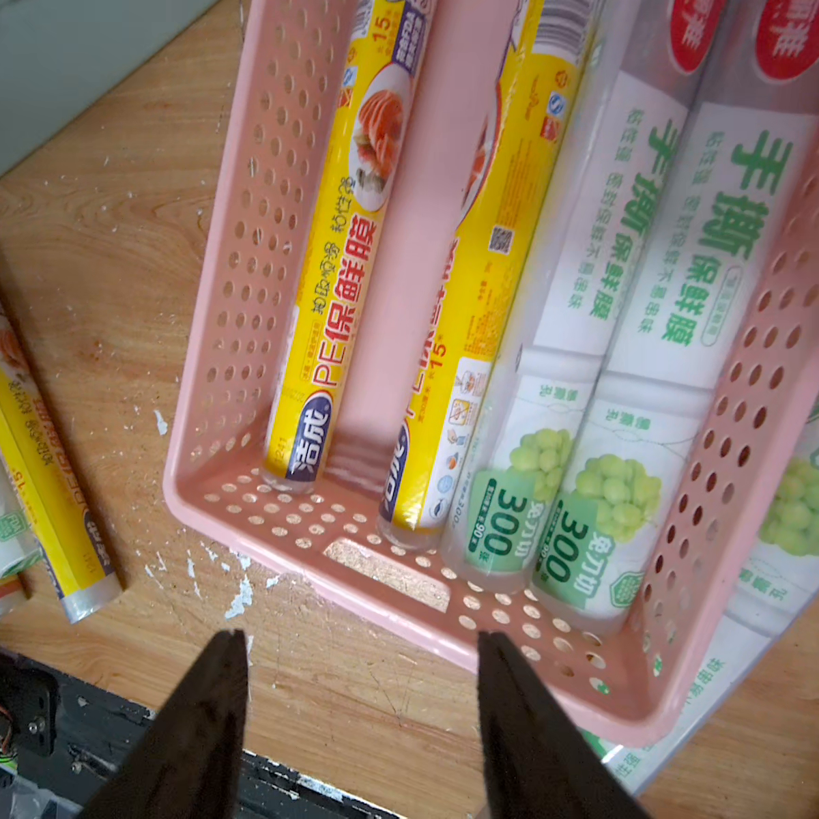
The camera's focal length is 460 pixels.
* **fingertip-to-pink basket at (618, 684) lateral offset:** 10.8 centimeters to the right
* **the pink basket at (618, 684) forward separation from the gripper tips along the gripper's pointing direction:** 6.8 centimeters
* **in-hand camera vertical offset from the tool axis to the pink basket at (618, 684):** 10.7 centimeters down
